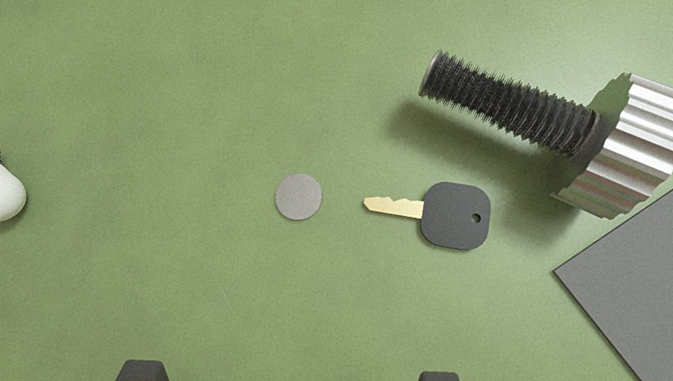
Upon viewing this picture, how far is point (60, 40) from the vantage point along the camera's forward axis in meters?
0.205

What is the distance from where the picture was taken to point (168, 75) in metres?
0.191

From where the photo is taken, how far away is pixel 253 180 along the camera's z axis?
17.4cm

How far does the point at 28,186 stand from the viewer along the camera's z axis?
189mm

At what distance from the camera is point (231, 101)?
184 mm

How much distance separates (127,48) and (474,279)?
0.206m

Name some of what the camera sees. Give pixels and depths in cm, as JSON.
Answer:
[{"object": "bolt", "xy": [590, 141], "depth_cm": 12.6}, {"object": "coin", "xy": [298, 196], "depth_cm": 16.7}, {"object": "key", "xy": [444, 214], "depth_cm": 15.6}]

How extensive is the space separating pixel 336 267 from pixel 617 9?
0.170 metres

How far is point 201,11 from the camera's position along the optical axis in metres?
0.197

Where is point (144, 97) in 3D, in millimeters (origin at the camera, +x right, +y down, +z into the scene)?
(-98, -48, 190)

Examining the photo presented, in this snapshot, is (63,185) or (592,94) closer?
(592,94)

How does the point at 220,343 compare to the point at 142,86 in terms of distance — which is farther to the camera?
the point at 142,86

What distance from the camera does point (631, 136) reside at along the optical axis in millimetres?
111

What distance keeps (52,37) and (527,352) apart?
280 millimetres

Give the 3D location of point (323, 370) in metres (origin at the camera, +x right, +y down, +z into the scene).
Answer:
(-0.005, 0.074, 0.153)

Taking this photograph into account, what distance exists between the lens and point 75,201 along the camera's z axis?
183mm

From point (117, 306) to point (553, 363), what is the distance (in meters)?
0.185

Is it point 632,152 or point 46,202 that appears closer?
point 632,152
